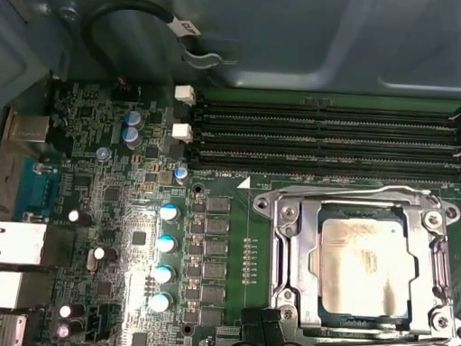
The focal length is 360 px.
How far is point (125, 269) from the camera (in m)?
0.17
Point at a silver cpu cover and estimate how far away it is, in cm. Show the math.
Location: (360, 257)
Opposite edges: (271, 269), (448, 269)
Span in the image = 448 - 271 = 177 px
Physical span: about 8.2 cm
Depth = focal length * physical span / span in the image = 360 * 8.2 / 177 = 16.7 cm
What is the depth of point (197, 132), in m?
0.17
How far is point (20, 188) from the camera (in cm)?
16.5
